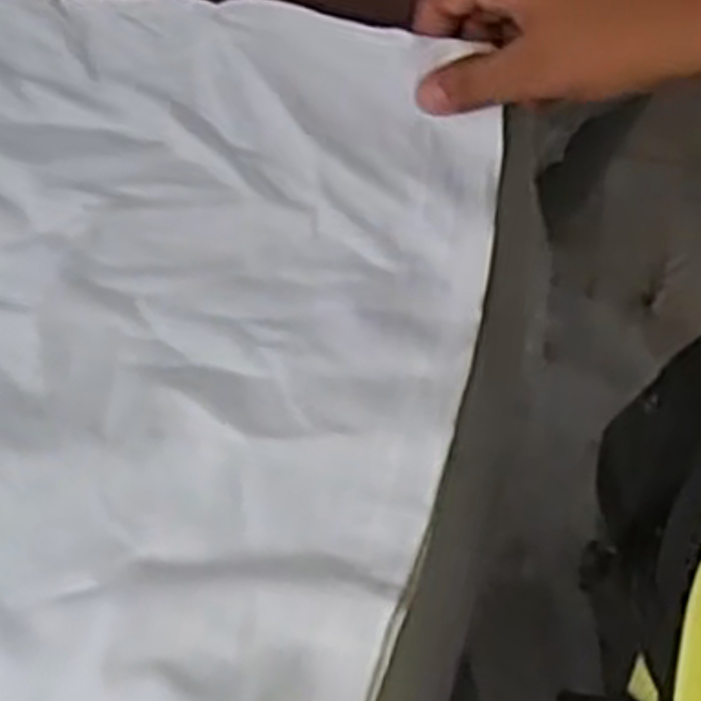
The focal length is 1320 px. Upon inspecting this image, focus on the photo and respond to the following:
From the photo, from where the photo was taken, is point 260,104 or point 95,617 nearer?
point 95,617

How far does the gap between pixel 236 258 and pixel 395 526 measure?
0.384 ft

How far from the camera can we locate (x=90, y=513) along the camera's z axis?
46.3 cm

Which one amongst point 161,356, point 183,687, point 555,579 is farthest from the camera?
point 555,579

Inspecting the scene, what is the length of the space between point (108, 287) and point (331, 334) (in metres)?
0.084

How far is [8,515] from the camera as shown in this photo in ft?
1.518

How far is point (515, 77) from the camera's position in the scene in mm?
459

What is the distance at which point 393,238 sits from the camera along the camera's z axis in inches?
19.34

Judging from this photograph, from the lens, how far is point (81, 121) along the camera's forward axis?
20.27 inches

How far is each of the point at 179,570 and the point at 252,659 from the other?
4.0cm

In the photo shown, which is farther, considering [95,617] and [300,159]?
[300,159]

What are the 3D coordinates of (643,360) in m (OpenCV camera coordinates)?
(0.217, 0.008, 0.968)

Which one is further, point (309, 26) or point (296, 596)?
point (309, 26)

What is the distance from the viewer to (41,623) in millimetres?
456

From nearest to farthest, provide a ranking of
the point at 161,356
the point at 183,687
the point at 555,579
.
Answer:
the point at 183,687 → the point at 161,356 → the point at 555,579

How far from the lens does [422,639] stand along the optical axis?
0.553 m

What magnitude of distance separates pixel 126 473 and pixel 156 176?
0.115 m

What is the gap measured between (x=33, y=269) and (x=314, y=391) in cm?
11.5

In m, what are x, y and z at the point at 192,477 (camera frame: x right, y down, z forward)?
(-0.054, 0.043, 0.465)

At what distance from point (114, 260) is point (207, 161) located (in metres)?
0.051

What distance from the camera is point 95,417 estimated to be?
0.474 m

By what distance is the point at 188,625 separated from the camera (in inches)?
17.39

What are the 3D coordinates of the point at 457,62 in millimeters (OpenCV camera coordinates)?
(39, -107, 483)
